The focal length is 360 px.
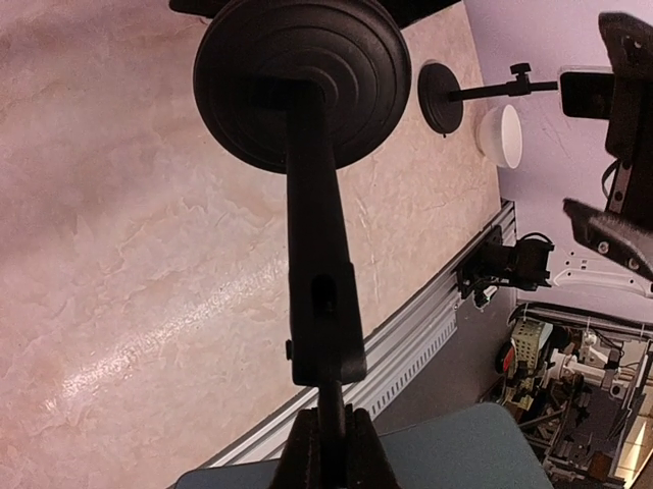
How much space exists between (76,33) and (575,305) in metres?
1.040

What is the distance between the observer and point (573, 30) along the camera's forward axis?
494 millimetres

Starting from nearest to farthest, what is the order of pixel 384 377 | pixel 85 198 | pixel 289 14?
pixel 289 14
pixel 85 198
pixel 384 377

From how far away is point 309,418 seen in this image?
0.085 metres

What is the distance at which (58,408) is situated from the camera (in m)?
0.208

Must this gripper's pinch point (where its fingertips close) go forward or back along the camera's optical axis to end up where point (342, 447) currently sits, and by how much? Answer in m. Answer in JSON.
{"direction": "back", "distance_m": 0.021}

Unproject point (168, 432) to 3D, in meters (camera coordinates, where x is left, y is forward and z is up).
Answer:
(0.144, 0.276, -0.170)

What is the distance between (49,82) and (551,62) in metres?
0.790

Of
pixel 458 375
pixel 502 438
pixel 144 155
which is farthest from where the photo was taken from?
pixel 458 375

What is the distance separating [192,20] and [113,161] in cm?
13.8

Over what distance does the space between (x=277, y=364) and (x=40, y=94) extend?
323 millimetres

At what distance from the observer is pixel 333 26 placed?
0.146m

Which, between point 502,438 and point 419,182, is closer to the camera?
point 502,438

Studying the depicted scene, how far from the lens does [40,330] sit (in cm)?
20.0

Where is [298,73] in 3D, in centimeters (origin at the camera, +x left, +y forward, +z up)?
(1.4, 15.6, 8.0)

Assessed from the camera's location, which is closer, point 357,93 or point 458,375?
point 357,93

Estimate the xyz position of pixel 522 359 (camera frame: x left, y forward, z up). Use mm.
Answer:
(-508, 813, -297)

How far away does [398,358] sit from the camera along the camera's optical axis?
498 millimetres

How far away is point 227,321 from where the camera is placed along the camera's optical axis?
0.310 m

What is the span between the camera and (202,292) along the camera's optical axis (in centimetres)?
29.2

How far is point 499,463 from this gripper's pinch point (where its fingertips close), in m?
0.069

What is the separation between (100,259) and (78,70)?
0.143 meters

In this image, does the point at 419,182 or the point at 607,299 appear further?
the point at 607,299

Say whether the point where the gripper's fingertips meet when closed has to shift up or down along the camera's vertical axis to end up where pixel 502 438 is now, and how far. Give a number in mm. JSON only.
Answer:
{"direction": "down", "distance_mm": 24}

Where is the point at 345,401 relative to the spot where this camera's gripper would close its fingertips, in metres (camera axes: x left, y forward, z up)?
(-0.021, 0.334, -0.148)

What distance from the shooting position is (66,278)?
21.4 cm

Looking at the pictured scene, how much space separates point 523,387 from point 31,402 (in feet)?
3.377
